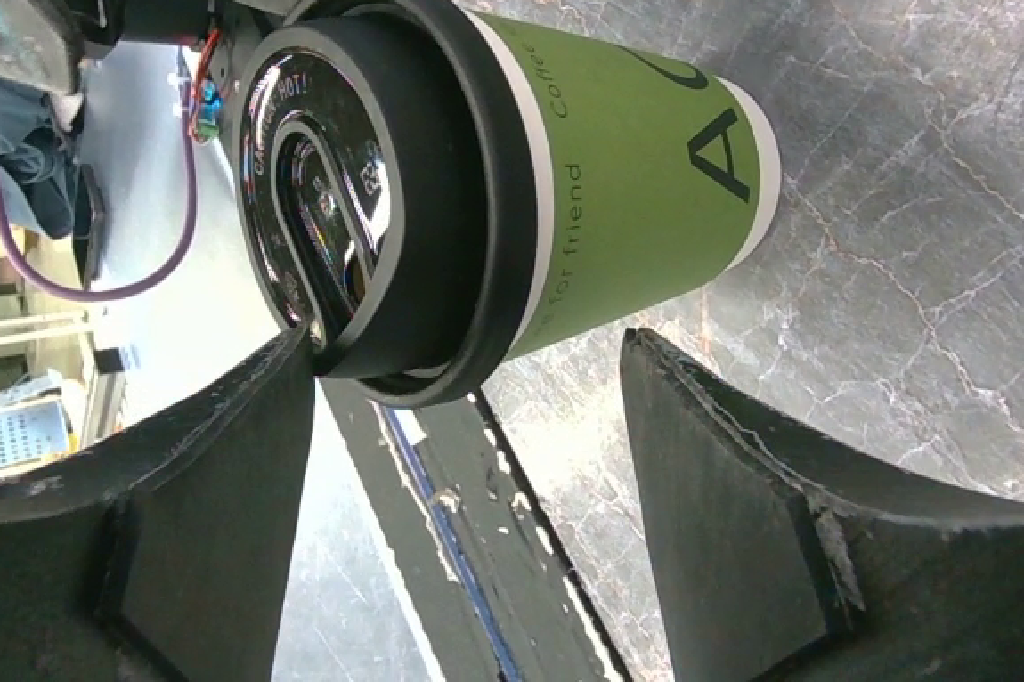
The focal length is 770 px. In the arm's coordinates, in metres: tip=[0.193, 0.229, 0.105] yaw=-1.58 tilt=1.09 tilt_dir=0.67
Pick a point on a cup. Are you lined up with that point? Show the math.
Cup: at (512, 175)
Spot straight below the gripper: (470, 343)
Gap right in the image ≈ 0.021 m
Gap up in the image ≈ 0.032 m
Image right, in the arm's axes = (cos(yaw), sin(yaw)) = (cos(-1.58), sin(-1.58)) = (-0.009, -1.000)
Image up, in the arm's axes = (-sin(yaw), cos(yaw)) = (1.000, -0.009)
Move = gap right × image right + gap up × image up = 0.021 × (-0.009, -1.000) + 0.032 × (1.000, -0.009) = (0.032, -0.021) m
New position = tip + move = (0.193, 0.229) + (0.032, -0.021) = (0.225, 0.208) m
Distance to move = √(0.032² + (-0.021)²) = 0.038 m
Lined up (within 0.02 m)? 0.038 ≥ 0.02, so no
